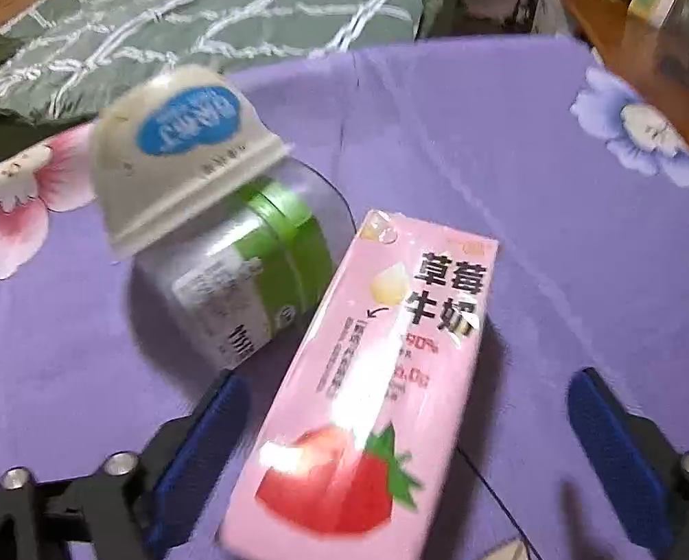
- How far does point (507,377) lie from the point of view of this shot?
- Roughly 15.0 centimeters.
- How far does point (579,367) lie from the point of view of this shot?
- Roughly 14.9 centimeters.
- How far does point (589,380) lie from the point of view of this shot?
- Roughly 8.9 centimeters.
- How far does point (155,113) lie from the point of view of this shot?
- Roughly 12.9 centimeters.
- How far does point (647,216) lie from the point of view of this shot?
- Roughly 19.7 centimeters.
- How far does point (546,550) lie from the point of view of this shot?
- Roughly 10.9 centimeters.
